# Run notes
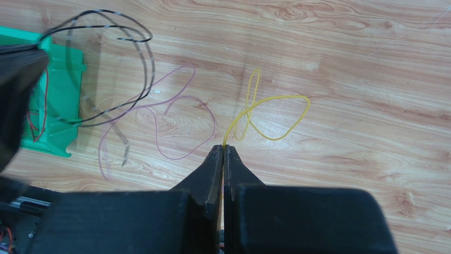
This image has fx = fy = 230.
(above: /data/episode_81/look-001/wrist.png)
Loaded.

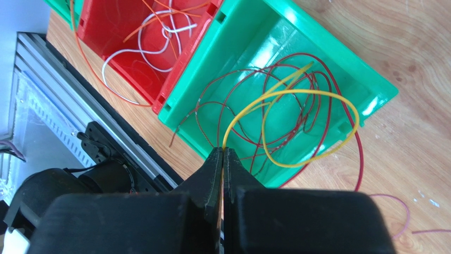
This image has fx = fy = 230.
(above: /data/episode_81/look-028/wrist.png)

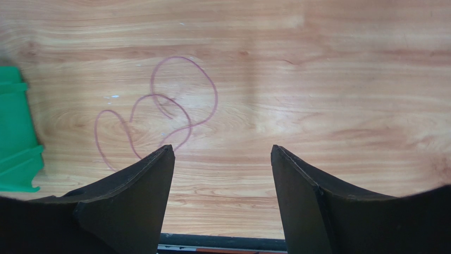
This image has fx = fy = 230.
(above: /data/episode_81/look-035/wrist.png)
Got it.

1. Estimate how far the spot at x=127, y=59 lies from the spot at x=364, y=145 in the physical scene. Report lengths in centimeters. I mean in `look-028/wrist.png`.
27.7
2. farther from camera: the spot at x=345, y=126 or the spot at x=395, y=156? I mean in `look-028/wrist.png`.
spot at x=395, y=156
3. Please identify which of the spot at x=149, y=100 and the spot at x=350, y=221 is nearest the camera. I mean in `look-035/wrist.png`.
spot at x=350, y=221
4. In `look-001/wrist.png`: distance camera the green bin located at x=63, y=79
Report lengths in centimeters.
32.5
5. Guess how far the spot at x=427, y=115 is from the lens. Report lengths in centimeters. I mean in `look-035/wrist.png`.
26.5
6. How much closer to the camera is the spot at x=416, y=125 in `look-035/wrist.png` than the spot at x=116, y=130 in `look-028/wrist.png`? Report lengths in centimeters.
9.3
